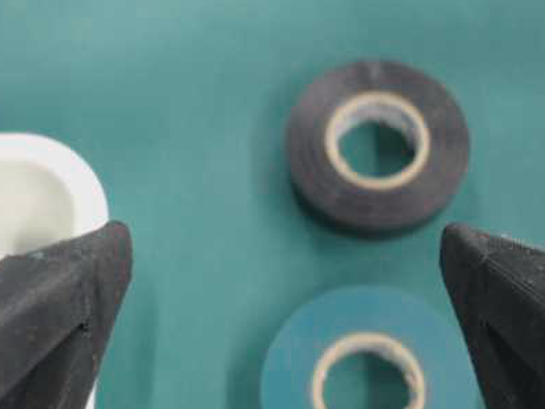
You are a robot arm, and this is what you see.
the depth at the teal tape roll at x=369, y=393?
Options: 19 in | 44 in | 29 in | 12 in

12 in

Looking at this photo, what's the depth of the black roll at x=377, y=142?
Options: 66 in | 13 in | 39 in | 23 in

13 in

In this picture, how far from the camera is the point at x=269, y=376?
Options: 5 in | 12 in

12 in

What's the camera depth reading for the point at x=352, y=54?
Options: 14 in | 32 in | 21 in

14 in

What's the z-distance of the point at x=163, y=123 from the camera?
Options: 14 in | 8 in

14 in

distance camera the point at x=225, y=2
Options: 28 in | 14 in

14 in

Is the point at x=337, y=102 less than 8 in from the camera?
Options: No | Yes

No

